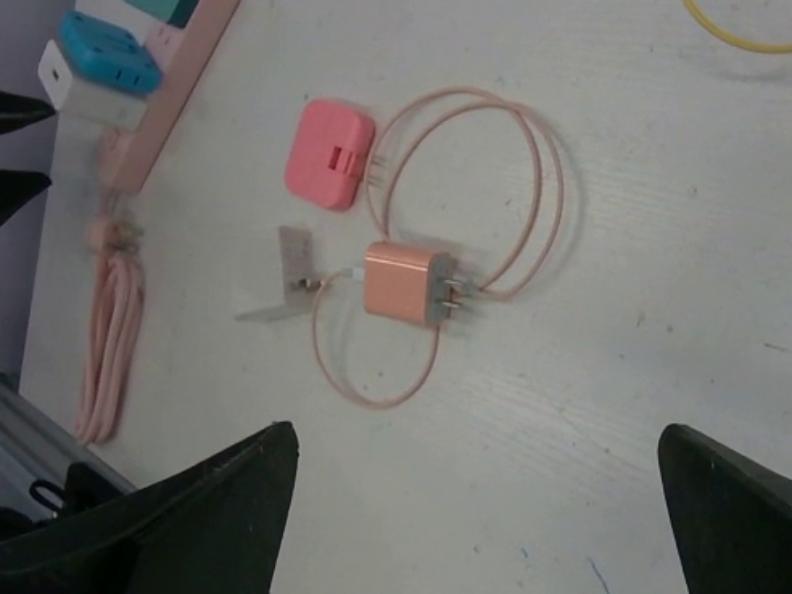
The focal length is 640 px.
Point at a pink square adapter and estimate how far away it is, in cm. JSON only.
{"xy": [325, 171], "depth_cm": 40.4}
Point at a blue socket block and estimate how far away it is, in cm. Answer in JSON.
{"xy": [103, 50], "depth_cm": 44.6}
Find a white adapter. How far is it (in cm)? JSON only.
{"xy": [74, 95], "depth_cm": 45.4}
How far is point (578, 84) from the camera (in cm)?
32.9
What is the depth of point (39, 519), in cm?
63.3
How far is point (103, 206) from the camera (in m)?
0.578
